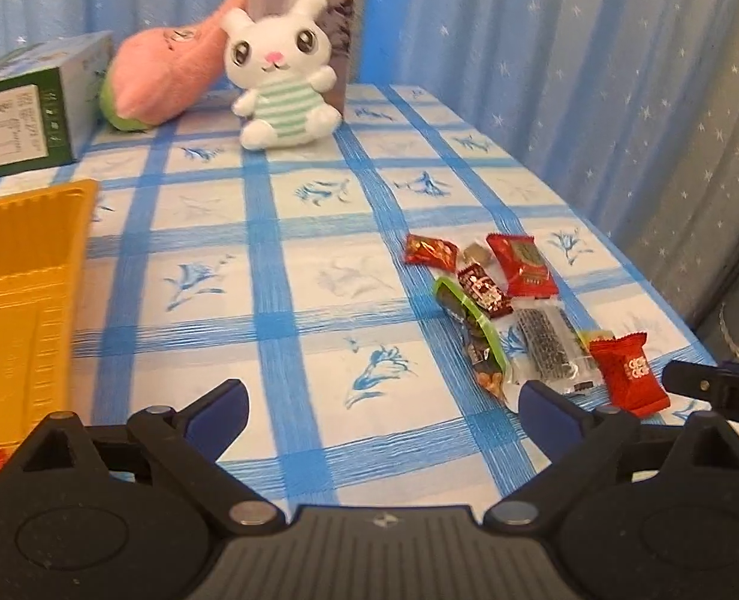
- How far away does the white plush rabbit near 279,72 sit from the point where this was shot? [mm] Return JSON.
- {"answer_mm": 444}
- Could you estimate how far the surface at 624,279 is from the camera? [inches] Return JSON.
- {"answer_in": 15.5}
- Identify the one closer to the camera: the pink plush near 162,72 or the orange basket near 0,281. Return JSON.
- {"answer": "orange basket"}
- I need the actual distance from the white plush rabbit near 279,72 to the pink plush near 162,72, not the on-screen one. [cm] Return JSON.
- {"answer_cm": 16.3}
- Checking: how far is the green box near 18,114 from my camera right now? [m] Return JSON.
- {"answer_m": 0.374}
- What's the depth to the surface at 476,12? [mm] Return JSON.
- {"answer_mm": 652}
